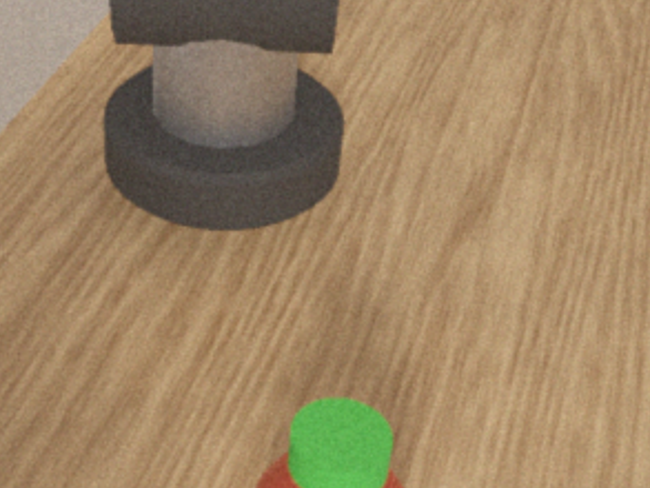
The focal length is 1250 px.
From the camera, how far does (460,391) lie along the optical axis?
54.5cm

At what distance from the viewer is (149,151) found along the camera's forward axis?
1.990 ft

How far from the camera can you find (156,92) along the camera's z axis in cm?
62.1

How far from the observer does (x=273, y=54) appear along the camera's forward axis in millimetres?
593
